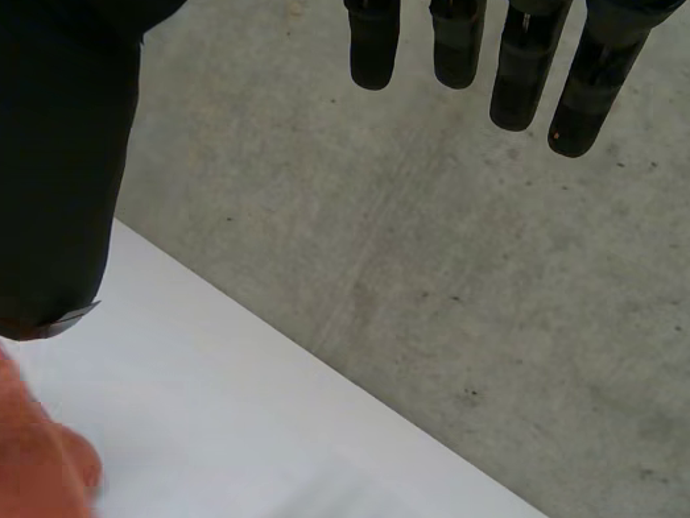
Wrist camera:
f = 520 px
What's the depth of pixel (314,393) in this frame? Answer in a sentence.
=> Relative to the camera, pixel (314,393) sits at a depth of 0.606 m.
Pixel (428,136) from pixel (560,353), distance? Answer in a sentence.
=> The distance from pixel (428,136) to pixel (560,353) is 0.307 m.
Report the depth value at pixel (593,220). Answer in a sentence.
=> The range from the camera to pixel (593,220) is 0.579 m.
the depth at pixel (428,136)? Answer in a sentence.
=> Pixel (428,136) appears at a camera distance of 0.655 m.
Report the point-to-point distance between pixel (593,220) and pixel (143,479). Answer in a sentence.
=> The 3D distance between pixel (593,220) and pixel (143,479) comes to 0.513 m.
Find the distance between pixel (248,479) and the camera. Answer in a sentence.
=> Pixel (248,479) appears at a camera distance of 0.408 m.
